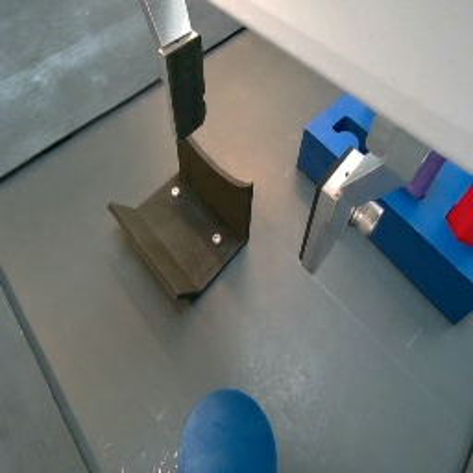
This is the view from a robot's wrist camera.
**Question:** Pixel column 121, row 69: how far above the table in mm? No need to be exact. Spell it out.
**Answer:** Twenty-eight millimetres

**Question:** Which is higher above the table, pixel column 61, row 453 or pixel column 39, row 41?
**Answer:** Pixel column 39, row 41

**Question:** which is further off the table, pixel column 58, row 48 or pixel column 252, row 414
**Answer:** Pixel column 252, row 414

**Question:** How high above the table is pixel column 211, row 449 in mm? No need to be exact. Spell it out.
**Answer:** One hundred fifty-one millimetres

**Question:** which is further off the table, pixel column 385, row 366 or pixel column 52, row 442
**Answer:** Pixel column 52, row 442

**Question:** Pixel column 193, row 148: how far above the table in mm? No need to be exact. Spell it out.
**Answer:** Fifty-seven millimetres

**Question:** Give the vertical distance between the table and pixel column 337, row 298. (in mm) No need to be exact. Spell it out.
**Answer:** Zero millimetres

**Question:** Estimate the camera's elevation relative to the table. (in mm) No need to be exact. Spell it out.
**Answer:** Two hundred eighty-four millimetres

